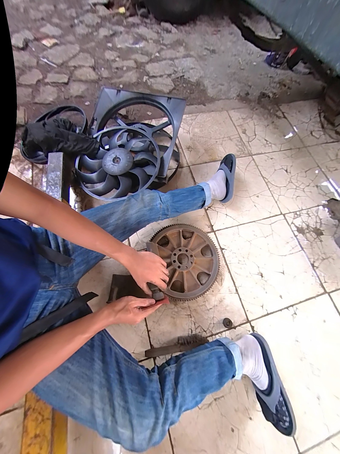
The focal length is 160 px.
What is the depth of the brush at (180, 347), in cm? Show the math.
Edges: (145, 357), (205, 337)
Actual size across the view ≈ 24.3 cm
Size in pixels = √((205 - 145)² + (357 - 337)²) = 63 px
Depth = focal length × actual size / size in pixels = 160 × 24.3 / 63 = 61.7 cm
